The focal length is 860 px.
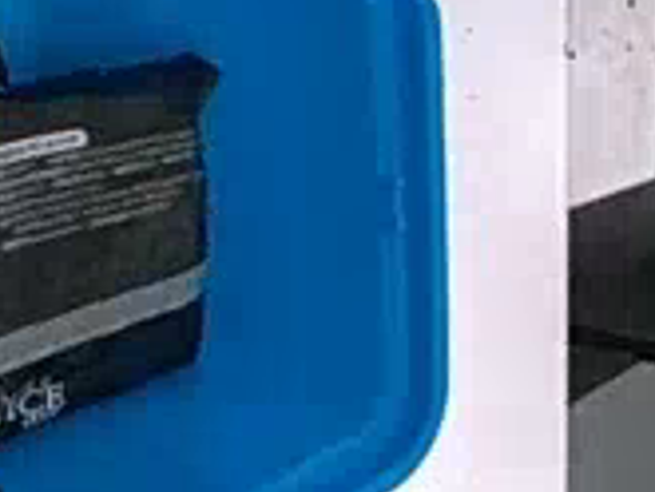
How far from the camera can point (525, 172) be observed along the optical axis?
0.36 m

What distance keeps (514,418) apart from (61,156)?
26.2 centimetres

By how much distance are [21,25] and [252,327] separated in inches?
3.76

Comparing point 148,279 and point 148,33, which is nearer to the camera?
point 148,279

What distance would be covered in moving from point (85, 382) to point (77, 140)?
5.5 centimetres

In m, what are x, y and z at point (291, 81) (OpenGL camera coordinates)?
(-0.009, 0.040, -0.212)

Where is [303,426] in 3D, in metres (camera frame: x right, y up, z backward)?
(-0.006, -0.046, -0.216)

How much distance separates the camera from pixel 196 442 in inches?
8.09

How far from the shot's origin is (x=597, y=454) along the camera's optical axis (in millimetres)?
2050

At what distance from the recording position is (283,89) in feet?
0.70

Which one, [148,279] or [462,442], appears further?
[462,442]

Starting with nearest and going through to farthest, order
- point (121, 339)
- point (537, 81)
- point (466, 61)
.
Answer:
1. point (121, 339)
2. point (466, 61)
3. point (537, 81)

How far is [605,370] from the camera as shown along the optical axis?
201.5 cm

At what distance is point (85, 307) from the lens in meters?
0.19

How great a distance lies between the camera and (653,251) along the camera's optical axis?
211.8cm

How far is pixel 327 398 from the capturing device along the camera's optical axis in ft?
0.73

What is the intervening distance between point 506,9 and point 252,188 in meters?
0.17
